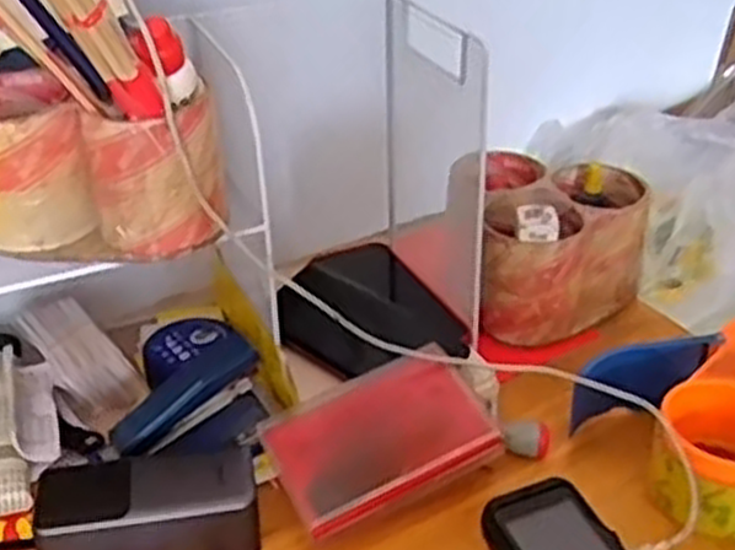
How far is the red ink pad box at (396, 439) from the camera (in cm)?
62.3
